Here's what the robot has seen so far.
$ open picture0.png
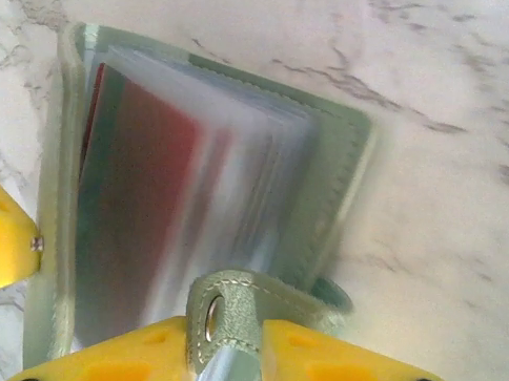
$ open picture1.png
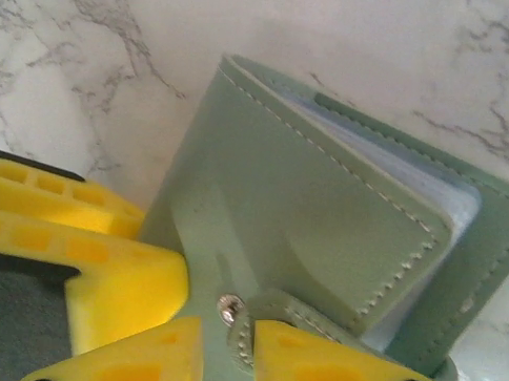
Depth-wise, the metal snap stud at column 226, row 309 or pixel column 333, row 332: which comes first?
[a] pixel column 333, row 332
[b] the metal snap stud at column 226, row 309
[a] pixel column 333, row 332
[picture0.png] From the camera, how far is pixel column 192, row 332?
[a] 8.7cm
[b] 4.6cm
[a] 8.7cm
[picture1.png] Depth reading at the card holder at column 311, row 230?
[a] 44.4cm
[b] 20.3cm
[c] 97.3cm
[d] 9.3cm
[d] 9.3cm
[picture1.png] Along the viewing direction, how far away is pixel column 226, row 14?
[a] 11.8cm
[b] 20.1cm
[a] 11.8cm
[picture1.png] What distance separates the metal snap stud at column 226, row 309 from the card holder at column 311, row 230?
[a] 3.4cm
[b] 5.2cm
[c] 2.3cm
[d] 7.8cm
[a] 3.4cm
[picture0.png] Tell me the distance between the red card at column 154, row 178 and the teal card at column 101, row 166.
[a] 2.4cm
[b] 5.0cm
[a] 2.4cm
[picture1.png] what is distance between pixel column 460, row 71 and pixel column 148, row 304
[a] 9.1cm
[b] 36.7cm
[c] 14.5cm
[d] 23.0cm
[a] 9.1cm
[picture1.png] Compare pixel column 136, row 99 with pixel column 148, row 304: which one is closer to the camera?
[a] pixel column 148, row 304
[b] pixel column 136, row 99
[a] pixel column 148, row 304
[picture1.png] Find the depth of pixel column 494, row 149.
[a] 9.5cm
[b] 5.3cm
[a] 9.5cm
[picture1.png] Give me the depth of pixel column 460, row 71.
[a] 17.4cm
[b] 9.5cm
[b] 9.5cm
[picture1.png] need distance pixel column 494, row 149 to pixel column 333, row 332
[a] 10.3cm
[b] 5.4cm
[b] 5.4cm
